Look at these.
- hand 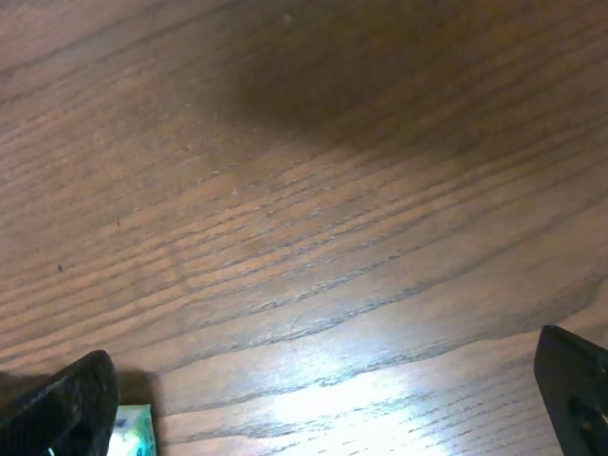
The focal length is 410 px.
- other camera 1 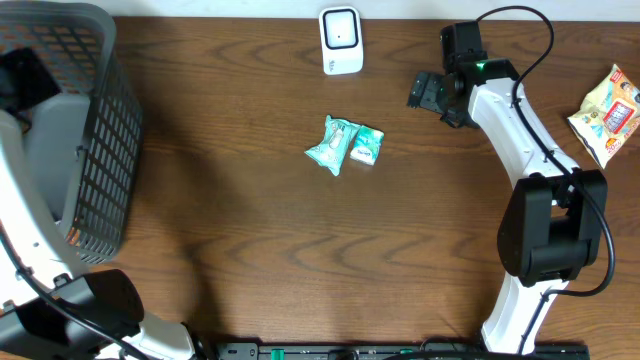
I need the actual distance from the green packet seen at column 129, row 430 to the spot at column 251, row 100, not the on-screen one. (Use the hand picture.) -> approx. 0.156 m
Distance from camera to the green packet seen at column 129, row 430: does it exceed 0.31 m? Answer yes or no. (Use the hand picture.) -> no
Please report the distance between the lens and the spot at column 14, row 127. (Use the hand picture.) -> approx. 0.197 m
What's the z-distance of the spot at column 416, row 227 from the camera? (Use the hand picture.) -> approx. 0.181 m
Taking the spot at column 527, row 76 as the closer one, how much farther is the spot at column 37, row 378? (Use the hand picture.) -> approx. 0.038 m
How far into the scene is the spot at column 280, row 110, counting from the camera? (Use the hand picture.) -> approx. 0.183 m
